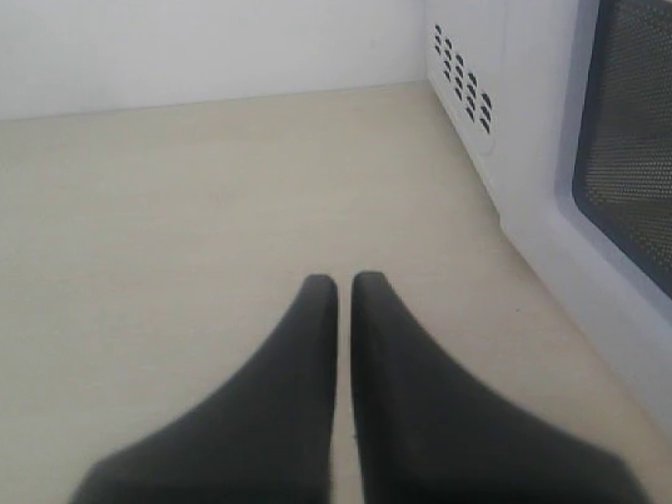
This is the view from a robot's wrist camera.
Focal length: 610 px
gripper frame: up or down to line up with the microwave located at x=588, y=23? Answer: up
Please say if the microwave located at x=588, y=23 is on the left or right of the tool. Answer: right
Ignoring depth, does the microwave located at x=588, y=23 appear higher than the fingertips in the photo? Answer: yes
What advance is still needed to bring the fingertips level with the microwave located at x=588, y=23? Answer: 205 millimeters
